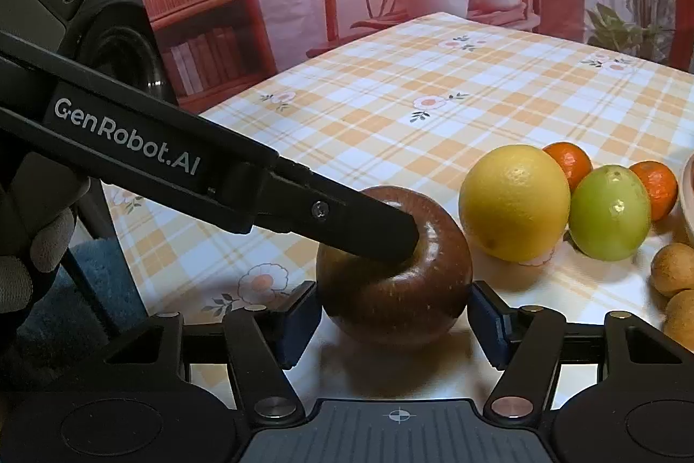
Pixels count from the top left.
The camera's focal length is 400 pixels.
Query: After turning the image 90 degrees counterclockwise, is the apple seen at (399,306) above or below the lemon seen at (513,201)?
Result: below
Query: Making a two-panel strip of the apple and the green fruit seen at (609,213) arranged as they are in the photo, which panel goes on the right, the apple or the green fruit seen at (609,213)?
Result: the green fruit
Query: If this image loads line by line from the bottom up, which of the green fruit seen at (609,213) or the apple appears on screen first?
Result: the apple
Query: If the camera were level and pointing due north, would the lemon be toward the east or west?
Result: east
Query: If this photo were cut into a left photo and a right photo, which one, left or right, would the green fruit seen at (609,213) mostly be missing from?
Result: left
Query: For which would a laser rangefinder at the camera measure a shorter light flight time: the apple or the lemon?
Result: the apple
